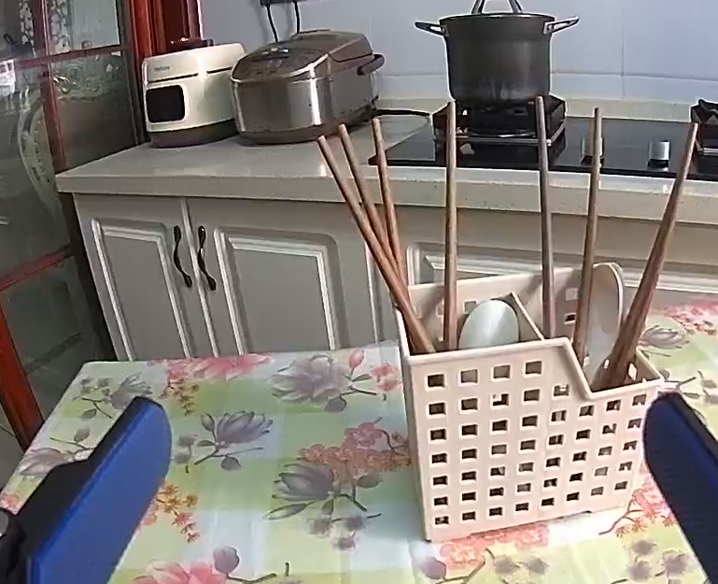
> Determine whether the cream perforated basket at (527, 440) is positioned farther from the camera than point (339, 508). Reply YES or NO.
NO
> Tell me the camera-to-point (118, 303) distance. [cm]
128.7 cm
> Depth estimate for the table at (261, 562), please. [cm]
34.4 cm
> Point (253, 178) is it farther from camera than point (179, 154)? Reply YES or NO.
NO
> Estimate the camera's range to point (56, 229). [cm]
139.2 cm
